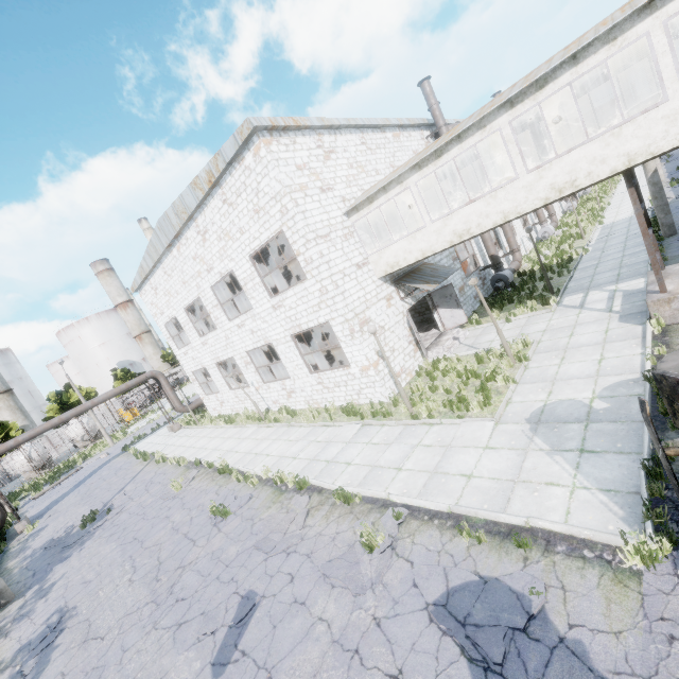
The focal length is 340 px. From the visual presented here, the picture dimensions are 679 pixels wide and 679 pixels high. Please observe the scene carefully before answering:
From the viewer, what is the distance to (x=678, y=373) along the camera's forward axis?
3.55 metres

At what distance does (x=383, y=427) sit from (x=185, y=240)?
14.1m

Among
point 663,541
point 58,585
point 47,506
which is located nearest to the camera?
point 663,541

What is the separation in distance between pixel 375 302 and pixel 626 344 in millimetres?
8225

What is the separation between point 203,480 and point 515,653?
1375cm

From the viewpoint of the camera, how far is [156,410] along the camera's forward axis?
46.9 metres

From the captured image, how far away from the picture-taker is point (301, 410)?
17.8 meters

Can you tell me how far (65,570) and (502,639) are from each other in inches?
632

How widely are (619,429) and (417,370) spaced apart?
7.85 metres

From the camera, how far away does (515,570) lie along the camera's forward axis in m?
5.33

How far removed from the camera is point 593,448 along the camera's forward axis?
681 cm

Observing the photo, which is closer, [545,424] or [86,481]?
[545,424]

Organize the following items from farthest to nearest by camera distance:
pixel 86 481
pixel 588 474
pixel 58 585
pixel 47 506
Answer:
pixel 86 481
pixel 47 506
pixel 58 585
pixel 588 474

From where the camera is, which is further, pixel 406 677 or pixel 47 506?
pixel 47 506

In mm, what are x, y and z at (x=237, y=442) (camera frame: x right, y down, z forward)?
(-5353, 5408, 17750)

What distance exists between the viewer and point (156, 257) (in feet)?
66.3

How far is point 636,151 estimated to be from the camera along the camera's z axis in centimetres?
823

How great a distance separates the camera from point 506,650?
4.44 m

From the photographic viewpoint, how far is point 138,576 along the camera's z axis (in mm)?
10227

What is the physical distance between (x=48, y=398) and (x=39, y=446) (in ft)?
69.7

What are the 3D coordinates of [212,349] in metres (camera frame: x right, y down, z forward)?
(-8.08, 0.64, 21.64)

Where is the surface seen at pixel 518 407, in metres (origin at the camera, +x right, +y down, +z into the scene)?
(4.85, 1.86, 9.22)

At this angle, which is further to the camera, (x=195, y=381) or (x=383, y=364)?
(x=195, y=381)
